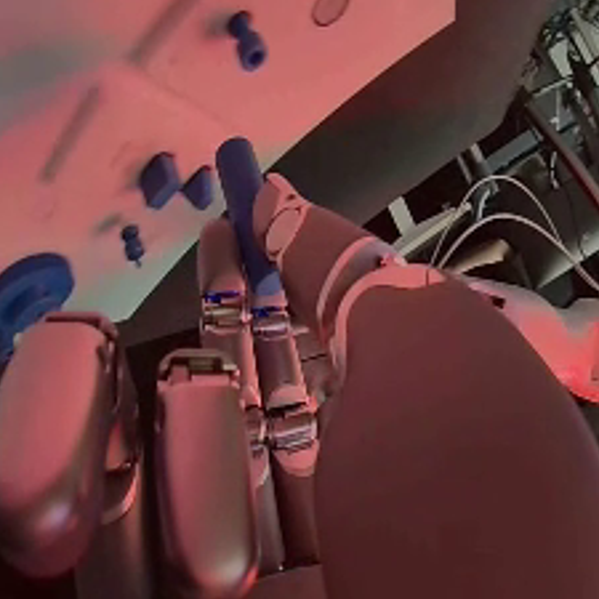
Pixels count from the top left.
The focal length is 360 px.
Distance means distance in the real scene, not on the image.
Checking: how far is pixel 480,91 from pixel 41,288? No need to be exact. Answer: Around 48 centimeters
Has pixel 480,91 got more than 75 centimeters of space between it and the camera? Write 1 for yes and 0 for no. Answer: 0
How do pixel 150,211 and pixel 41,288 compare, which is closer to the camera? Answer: Pixel 41,288
